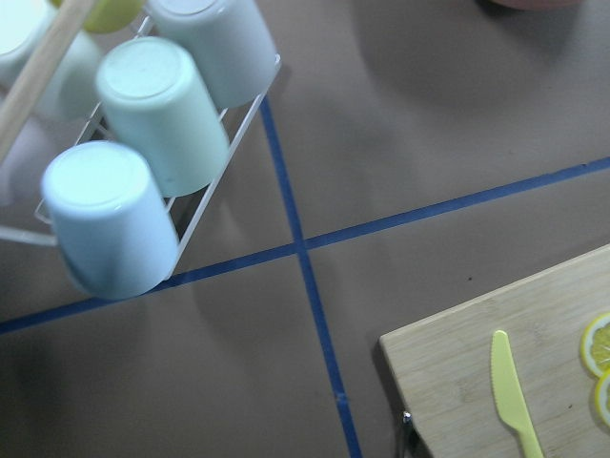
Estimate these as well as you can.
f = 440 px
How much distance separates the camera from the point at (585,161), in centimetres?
40.1 centimetres

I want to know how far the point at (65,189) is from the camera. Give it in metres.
0.243 metres

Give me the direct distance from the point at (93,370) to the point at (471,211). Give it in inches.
14.2 inches

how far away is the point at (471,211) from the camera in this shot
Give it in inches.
15.7 inches

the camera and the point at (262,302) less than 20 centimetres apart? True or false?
false

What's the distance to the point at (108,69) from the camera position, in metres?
0.261 metres

